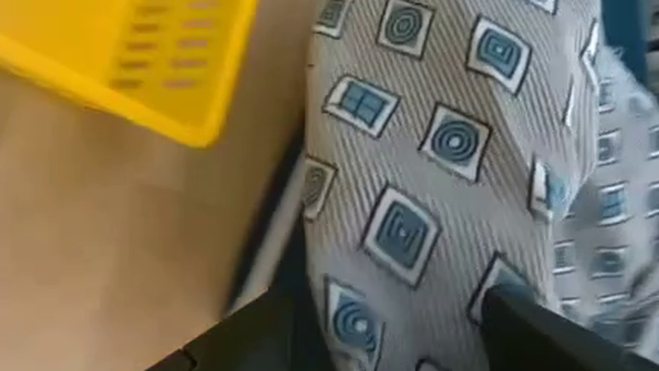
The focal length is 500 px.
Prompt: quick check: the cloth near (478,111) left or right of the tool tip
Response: right

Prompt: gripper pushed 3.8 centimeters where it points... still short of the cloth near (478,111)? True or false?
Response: false

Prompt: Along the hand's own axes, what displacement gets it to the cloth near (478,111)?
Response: right by 1.9 centimeters, up by 4.0 centimeters, forward by 1.9 centimeters

